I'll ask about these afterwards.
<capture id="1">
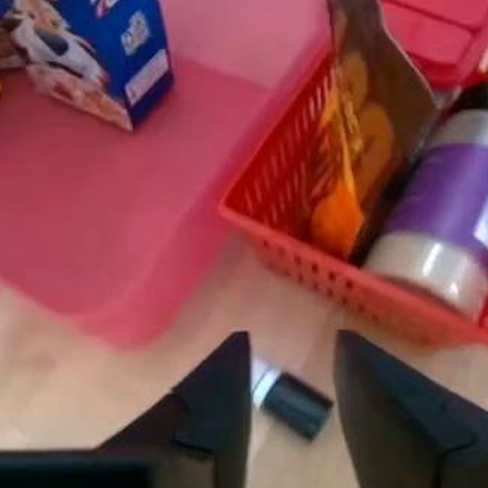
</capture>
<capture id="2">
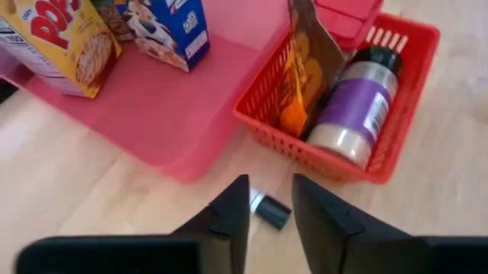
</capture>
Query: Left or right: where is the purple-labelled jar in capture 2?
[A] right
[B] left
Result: A
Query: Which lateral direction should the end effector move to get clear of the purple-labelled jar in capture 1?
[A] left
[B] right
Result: A
